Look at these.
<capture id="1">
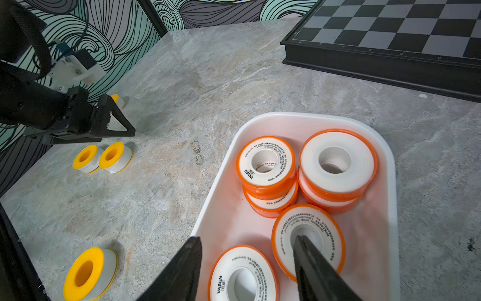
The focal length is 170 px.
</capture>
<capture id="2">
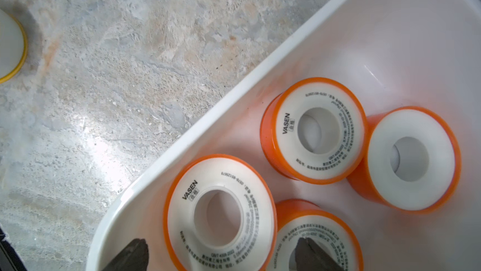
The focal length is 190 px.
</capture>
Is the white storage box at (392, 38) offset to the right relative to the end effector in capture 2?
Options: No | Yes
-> Yes
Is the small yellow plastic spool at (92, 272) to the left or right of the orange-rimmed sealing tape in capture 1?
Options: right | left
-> left
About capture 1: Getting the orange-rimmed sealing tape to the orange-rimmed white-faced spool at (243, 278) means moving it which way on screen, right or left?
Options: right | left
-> left
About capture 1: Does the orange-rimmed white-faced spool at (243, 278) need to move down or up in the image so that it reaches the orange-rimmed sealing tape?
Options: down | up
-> up
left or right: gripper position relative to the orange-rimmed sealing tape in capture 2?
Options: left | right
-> left
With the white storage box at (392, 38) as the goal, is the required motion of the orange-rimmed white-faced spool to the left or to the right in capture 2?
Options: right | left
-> right
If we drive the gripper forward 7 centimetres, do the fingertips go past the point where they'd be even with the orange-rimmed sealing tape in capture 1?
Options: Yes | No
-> No
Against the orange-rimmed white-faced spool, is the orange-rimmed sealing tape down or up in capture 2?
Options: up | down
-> up
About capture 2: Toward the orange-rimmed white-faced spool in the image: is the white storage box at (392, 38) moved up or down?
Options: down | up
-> down
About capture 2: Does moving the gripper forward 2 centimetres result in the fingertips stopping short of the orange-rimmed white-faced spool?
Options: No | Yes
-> Yes
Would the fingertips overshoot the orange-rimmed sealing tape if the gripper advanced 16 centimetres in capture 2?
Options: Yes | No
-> Yes
